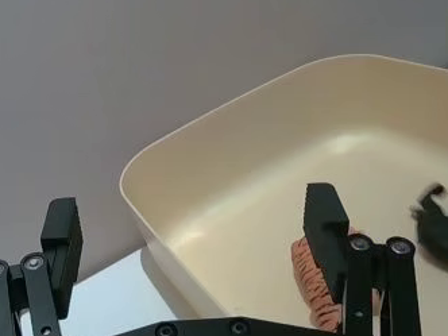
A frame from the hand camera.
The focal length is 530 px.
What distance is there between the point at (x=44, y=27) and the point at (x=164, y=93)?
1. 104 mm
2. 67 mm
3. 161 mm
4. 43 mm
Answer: 1. 104 mm
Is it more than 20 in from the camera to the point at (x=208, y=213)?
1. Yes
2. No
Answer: 2. No
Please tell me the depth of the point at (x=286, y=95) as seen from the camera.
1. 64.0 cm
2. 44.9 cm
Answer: 2. 44.9 cm
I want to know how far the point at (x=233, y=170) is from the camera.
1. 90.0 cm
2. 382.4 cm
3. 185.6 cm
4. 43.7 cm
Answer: 4. 43.7 cm
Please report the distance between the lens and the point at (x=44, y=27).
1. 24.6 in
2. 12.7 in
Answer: 2. 12.7 in
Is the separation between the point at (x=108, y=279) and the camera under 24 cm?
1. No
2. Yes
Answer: 1. No
